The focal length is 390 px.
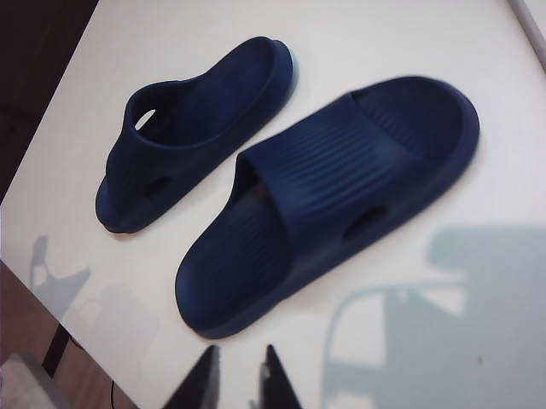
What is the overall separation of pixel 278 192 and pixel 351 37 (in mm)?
199

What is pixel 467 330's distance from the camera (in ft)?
0.784

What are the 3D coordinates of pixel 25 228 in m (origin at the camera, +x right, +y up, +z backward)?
(-0.390, -0.040, -0.602)

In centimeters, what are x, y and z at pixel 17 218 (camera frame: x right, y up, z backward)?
(-42.0, -2.5, -62.8)

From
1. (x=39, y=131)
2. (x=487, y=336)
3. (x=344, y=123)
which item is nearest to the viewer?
(x=487, y=336)

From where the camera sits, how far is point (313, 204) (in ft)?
0.812

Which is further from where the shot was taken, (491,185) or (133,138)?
(133,138)

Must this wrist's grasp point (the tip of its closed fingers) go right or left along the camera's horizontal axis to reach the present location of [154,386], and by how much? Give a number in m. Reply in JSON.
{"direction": "left", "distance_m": 0.105}

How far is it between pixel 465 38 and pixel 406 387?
25.7 cm

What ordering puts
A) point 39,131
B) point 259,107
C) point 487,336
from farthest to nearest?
point 39,131, point 259,107, point 487,336

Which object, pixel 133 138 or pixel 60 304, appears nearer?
pixel 133 138

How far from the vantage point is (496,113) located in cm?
27.0

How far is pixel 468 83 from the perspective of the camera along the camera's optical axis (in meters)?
0.288

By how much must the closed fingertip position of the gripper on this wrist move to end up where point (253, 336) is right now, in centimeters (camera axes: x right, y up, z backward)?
(-1.1, -7.3, -22.6)

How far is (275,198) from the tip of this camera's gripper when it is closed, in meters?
0.159

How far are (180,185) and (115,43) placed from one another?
372 mm

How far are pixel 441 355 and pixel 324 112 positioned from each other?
0.181 m

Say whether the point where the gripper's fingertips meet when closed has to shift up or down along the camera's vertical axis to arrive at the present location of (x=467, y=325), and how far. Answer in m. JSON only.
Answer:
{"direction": "down", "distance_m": 0.038}

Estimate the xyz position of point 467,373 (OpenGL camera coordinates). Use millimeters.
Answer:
(113, -101, -231)

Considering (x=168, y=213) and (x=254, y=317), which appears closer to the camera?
(x=254, y=317)

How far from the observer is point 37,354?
48.7 cm

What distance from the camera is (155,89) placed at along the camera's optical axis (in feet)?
1.392

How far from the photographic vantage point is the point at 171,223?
1.389ft

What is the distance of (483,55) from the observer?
0.288 m

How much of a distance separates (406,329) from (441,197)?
3.69 inches

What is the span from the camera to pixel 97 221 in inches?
19.72

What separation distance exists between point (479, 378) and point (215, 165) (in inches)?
11.50
